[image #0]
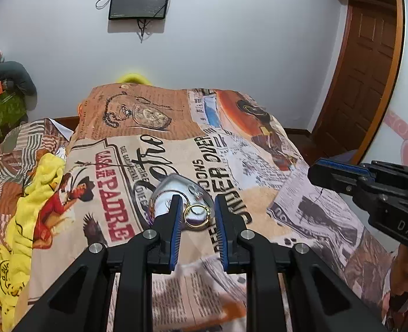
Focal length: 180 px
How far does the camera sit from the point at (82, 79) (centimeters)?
101.6 cm
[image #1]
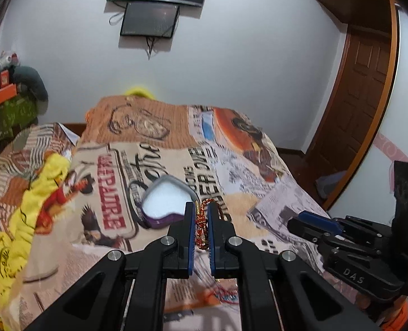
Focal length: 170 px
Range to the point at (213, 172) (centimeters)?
42.1 cm
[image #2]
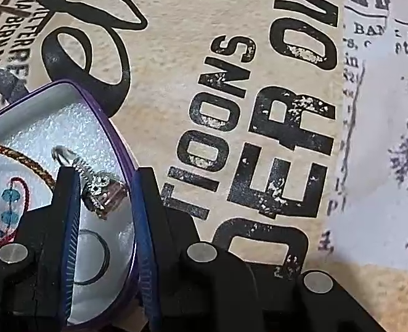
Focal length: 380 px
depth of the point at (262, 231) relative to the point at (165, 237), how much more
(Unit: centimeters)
7.1 cm
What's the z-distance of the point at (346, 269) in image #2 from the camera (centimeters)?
13.6 cm
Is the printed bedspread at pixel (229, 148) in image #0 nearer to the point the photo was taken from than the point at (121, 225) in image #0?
no
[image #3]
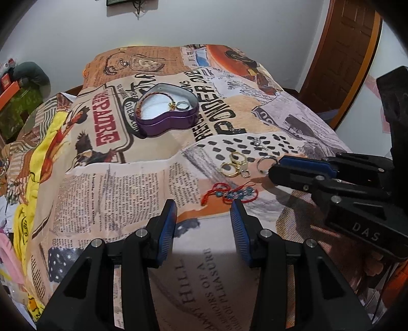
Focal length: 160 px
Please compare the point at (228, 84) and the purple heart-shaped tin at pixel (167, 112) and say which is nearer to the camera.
the purple heart-shaped tin at pixel (167, 112)
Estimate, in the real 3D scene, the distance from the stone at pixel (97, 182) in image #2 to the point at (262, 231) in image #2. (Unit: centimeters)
7.2 cm
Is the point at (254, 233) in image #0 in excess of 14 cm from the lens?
no
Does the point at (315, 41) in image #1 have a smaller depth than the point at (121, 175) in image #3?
no
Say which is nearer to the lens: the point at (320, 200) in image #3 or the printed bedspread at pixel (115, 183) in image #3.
the point at (320, 200) in image #3
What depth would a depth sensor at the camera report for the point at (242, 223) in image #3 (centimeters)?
8.7 cm
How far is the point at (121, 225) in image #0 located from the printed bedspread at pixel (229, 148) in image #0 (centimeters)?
30.7 cm
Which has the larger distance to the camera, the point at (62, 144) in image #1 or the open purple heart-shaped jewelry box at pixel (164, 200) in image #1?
the point at (62, 144) in image #1
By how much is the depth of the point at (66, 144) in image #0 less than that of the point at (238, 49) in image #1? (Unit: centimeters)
55.3 cm
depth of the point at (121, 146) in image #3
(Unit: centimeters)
20.1 cm
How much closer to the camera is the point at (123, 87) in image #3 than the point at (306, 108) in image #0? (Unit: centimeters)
152.7 cm
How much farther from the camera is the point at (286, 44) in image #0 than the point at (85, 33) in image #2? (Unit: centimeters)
107.3 cm
